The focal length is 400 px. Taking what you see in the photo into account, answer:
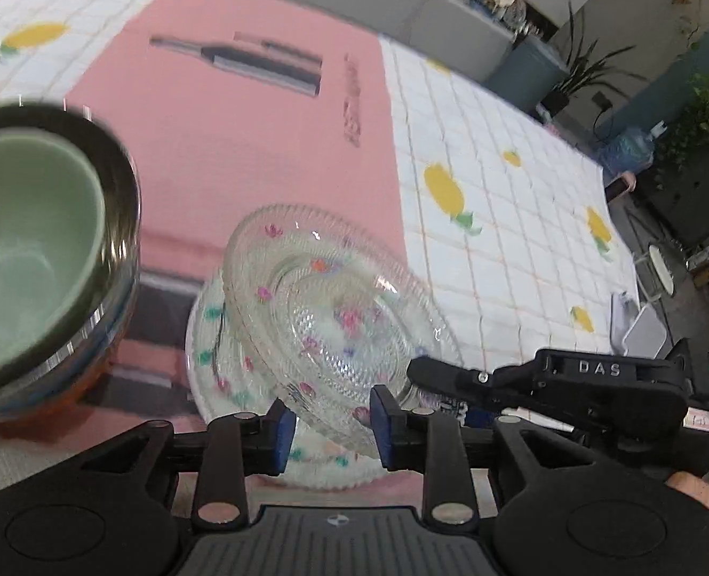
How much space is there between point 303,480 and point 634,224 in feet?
8.325

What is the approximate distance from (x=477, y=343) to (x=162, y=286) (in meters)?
0.220

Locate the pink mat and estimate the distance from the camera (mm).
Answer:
(250, 122), 281 mm

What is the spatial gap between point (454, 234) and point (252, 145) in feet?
0.597

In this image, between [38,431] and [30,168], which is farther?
[38,431]

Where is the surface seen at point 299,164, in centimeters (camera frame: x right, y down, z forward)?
(-4.0, -9.2, 28.4)

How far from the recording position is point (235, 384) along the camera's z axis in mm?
179

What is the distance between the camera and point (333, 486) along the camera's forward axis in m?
0.188

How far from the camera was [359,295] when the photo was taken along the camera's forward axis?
0.204 metres

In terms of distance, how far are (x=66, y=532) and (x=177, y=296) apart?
167 millimetres

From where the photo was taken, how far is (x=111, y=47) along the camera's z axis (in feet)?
0.828

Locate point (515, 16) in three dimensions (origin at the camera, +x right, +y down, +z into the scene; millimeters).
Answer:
(752, -1247, 1409)

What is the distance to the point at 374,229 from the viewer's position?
0.290 meters

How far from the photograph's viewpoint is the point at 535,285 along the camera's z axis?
0.366 meters

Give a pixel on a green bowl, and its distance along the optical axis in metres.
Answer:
[5, 261], 0.113 metres

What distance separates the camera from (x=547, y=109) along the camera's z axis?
1672 millimetres

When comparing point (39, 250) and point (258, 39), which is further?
point (258, 39)

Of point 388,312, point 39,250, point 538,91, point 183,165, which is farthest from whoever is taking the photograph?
point 538,91

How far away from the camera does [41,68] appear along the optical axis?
0.210 meters
